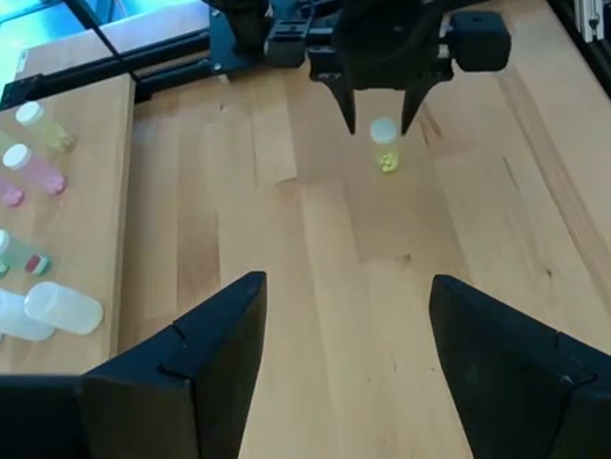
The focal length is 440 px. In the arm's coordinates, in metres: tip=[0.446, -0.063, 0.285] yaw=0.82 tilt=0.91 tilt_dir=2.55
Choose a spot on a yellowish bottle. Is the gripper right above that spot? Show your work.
Yellowish bottle: pixel (383, 128)
Going straight down, the gripper lands at: (399, 424)
Gap right in the image ≈ 0.014 m (as if seen from straight overhead; perspective puts the point's pixel left of the landing spot)
Gap up in the image ≈ 0.246 m
Image right, in the arm's axes = (cos(yaw), sin(yaw)) = (cos(0.82), sin(0.82)) = (0.682, 0.731)
Image up, in the arm's axes = (-sin(yaw), cos(yaw)) = (-0.731, 0.682)
Move = gap right * image right + gap up * image up = 0.014 * (0.682, 0.731) + 0.246 * (-0.731, 0.682) = (-0.170, 0.178) m
Target = tip + move = (0.446, -0.063) + (-0.170, 0.178) = (0.276, 0.115) m
Length of the move = sqrt((-0.170)^2 + 0.178^2) = 0.246 m
Lined up (within 0.02 m)? 0.246 >= 0.02, so no
